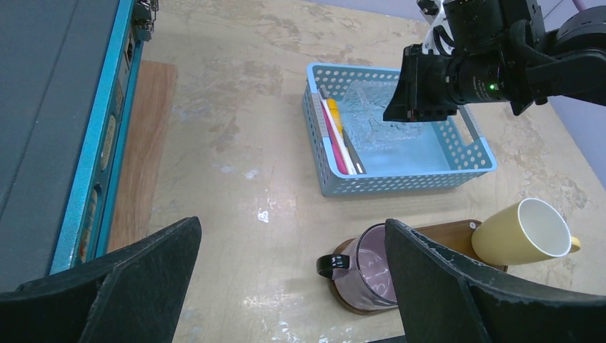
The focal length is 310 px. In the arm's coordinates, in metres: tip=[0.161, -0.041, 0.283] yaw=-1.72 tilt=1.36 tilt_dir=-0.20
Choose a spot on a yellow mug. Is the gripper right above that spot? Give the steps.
Yellow mug: at (522, 236)
Spot straight below the gripper: (244, 300)
Gap right in the picture ≈ 0.333 m
Gap up in the picture ≈ 0.072 m
Picture right, in the arm's axes = (cos(yaw), sin(yaw)) = (cos(-1.72), sin(-1.72)) = (-0.149, -0.989)
Picture up, in the arm's axes = (-sin(yaw), cos(yaw)) = (0.989, -0.149)
Move = gap right · picture right + gap up · picture up = 0.333 · (-0.149, -0.989) + 0.072 · (0.989, -0.149) = (0.022, -0.340) m
New position = tip + move = (0.161, -0.041) + (0.022, -0.340) = (0.183, -0.381) m
Distance to move = √(0.022² + (-0.340)²) = 0.341 m
Lined up (within 0.02 m)? 0.341 ≥ 0.02, so no
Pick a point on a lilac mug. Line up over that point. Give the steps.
Lilac mug: at (356, 268)
Spot straight below the gripper: (244, 300)
Gap right in the picture ≈ 0.104 m
Gap up in the picture ≈ 0.021 m
Picture right, in the arm's axes = (cos(yaw), sin(yaw)) = (cos(-1.72), sin(-1.72)) = (-0.149, -0.989)
Picture up, in the arm's axes = (-sin(yaw), cos(yaw)) = (0.989, -0.149)
Move = gap right · picture right + gap up · picture up = 0.104 · (-0.149, -0.989) + 0.021 · (0.989, -0.149) = (0.005, -0.106) m
New position = tip + move = (0.161, -0.041) + (0.005, -0.106) = (0.166, -0.147) m
Distance to move = √(0.005² + (-0.106)²) = 0.106 m
Already lined up (within 0.02 m)? 0.106 ≥ 0.02, so no
